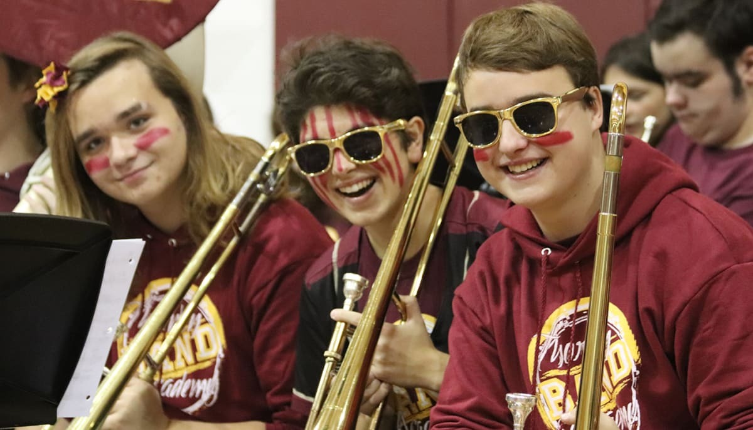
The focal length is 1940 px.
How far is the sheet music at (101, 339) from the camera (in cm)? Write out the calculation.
Opposite edges: (129, 239), (71, 417)
Actual size ≈ 32.2 cm
Apparent size = √((129 − 71)² + (417 − 239)²) = 187 px
Distance from the camera = focal length × actual size / apparent size = 1940 × 32.2 / 187 = 334.1 cm
